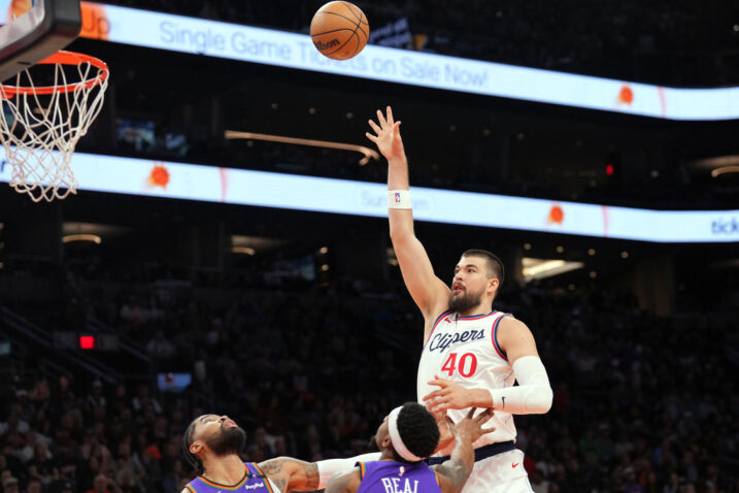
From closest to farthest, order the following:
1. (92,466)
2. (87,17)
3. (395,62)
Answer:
1. (92,466)
2. (87,17)
3. (395,62)

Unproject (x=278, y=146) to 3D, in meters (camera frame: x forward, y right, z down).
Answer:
(29.81, -2.50, -2.74)

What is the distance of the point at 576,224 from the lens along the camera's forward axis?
2781cm

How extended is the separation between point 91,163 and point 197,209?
2705mm

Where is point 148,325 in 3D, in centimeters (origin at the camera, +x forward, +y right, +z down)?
(1866, -380, 136)

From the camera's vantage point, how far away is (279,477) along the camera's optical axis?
540 cm

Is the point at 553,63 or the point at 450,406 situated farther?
the point at 553,63

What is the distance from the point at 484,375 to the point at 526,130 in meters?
25.6

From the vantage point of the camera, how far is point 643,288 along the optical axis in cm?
3172

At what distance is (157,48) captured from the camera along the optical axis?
880 inches

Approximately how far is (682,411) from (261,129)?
13.9 m

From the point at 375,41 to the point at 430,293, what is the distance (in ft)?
69.0

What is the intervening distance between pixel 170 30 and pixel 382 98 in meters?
6.05

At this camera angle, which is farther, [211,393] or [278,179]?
[278,179]

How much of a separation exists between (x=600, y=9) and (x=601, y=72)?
192 inches

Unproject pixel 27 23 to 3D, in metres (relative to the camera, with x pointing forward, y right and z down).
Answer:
(5.43, -1.72, -1.12)

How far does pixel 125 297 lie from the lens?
63.9 feet

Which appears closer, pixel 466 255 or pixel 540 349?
pixel 466 255

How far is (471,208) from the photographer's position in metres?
26.3

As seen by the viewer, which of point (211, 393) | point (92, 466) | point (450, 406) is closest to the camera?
point (450, 406)

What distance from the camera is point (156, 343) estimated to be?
57.5 ft

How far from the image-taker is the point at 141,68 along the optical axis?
2409 cm

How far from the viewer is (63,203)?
23.4 metres
